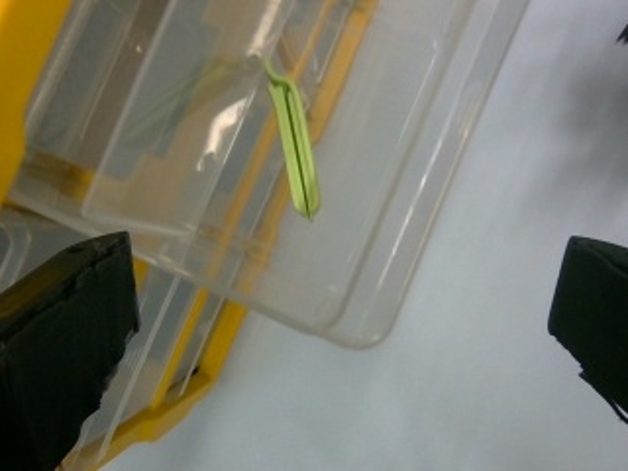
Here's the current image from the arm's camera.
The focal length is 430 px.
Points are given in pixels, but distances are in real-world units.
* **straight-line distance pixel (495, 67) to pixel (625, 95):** 4.3 inches.
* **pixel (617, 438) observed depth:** 13.8 inches.
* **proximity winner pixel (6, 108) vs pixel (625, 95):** Pixel (6, 108).
